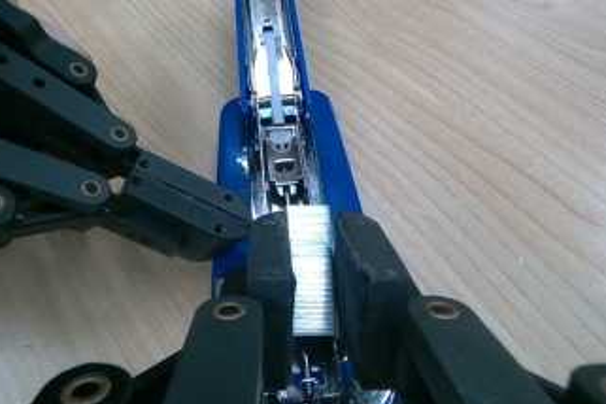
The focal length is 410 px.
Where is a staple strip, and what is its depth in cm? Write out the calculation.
Pixel: (310, 270)
Opposite edges: (308, 206), (316, 336)
Apparent size = sqrt((316 - 308)**2 + (336 - 206)**2) = 130 px
Actual size ~ 3.0 cm
Depth = focal length * actual size / apparent size = 410 * 3.0 / 130 = 9.5 cm
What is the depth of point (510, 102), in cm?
18.4
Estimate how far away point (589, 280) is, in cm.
14.3
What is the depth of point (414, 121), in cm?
18.1
